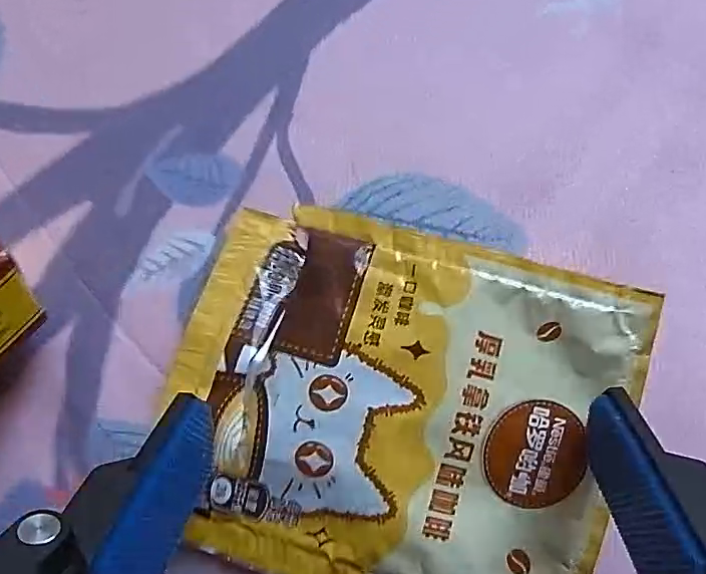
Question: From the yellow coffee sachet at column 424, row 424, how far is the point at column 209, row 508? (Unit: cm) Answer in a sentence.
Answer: The distance from the yellow coffee sachet at column 424, row 424 to the point at column 209, row 508 is 5.0 cm.

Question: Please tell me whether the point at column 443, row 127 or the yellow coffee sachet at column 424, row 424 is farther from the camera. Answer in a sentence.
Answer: In this photo, of the point at column 443, row 127 and the yellow coffee sachet at column 424, row 424, the more distant one is the point at column 443, row 127.

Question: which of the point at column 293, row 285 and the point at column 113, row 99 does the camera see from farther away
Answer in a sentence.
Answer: Of the point at column 293, row 285 and the point at column 113, row 99, the one farther from the camera is the point at column 113, row 99.

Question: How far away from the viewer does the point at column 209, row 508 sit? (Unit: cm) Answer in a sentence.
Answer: The camera sees the point at column 209, row 508 at a depth of 12.5 cm.

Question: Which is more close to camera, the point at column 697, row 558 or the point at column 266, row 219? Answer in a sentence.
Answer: The nearer to the camera, of the point at column 697, row 558 and the point at column 266, row 219, is the point at column 697, row 558.

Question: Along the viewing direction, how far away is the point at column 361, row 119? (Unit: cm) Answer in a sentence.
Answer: The camera sees the point at column 361, row 119 at a depth of 15.4 cm.

